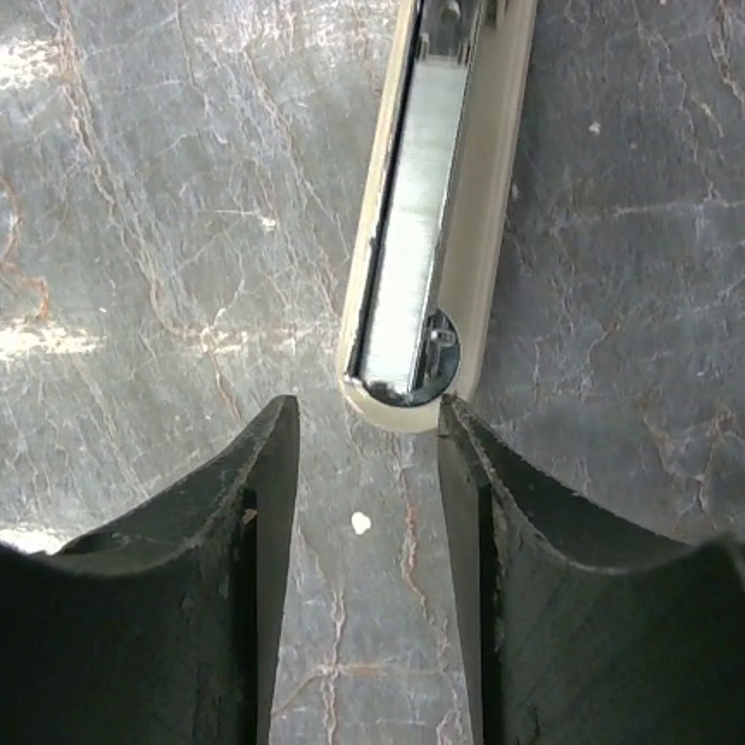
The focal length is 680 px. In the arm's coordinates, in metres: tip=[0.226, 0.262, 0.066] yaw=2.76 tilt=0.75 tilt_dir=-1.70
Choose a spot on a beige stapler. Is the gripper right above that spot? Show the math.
Beige stapler: at (416, 314)
Where the gripper would land: (376, 402)
Error right in the image ≈ 0.010 m
Error up in the image ≈ 0.021 m
Image right, in the arm's axes = (cos(yaw), sin(yaw)) = (cos(2.76), sin(2.76)) = (-0.928, 0.372)
Image up, in the arm's axes = (-sin(yaw), cos(yaw)) = (-0.372, -0.928)
Move = error right * image right + error up * image up = 0.010 * (-0.928, 0.372) + 0.021 * (-0.372, -0.928) = (-0.017, -0.016) m
Goal = tip + move = (0.226, 0.262) + (-0.017, -0.016) = (0.209, 0.246) m
Distance to move = sqrt((-0.017)^2 + (-0.016)^2) = 0.023 m
Lined up (within 0.02 m)? 0.023 >= 0.02, so no
